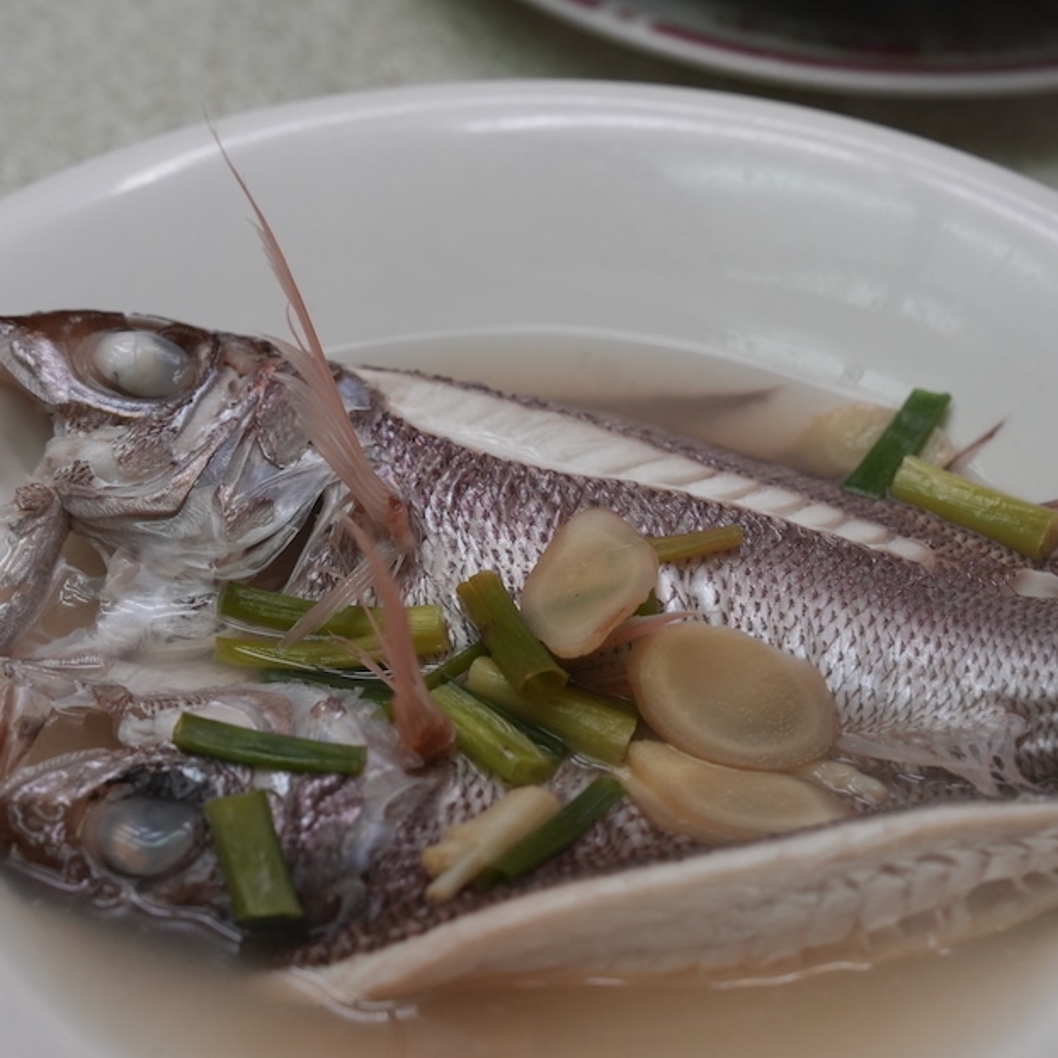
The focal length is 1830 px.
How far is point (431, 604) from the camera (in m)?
0.287
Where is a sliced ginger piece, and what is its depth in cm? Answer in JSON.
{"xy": [722, 796], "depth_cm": 27.0}
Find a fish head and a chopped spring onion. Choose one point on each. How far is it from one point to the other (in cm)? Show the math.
Fish head: pixel (170, 839), depth ≈ 26.0 cm
Chopped spring onion: pixel (325, 648), depth ≈ 28.5 cm
Offset in the image plane ≈ 3.2 cm
Depth offset = 28.5 - 26.0 = 2.5 cm
Straight-line distance = √(offset in the image plane² + depth offset²) = √(3.2² + 2.5²) = 4.1 cm
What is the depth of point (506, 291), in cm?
35.1
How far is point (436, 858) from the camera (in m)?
0.260
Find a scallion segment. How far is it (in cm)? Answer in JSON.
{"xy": [335, 625], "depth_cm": 28.6}
